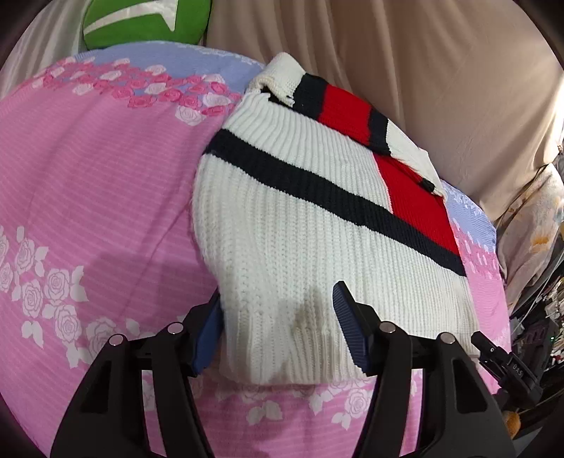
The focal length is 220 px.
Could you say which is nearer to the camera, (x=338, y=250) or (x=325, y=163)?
(x=338, y=250)

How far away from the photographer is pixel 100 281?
9.6 cm

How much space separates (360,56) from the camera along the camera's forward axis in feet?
1.320

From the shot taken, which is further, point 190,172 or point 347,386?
point 190,172

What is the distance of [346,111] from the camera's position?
0.345 m

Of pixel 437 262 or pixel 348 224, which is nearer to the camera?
pixel 348 224

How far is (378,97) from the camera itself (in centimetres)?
48.9

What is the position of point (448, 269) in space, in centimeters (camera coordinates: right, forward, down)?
(25.8, 26.2, 5.6)

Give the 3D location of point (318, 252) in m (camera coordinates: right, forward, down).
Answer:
(0.028, 0.160, 0.015)

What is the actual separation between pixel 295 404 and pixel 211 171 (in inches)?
6.85

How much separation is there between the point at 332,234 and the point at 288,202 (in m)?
0.045

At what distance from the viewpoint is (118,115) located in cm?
16.3

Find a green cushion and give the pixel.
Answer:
(140,21)

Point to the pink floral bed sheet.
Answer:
(88, 183)

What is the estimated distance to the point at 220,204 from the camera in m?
0.142

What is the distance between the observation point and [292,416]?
0.330 feet

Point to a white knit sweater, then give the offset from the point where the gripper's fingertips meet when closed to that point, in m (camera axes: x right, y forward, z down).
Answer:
(289, 225), offset (0.007, 0.032, -0.040)

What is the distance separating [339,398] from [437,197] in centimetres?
45.2

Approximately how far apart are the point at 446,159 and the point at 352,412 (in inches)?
29.83

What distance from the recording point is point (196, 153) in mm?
177
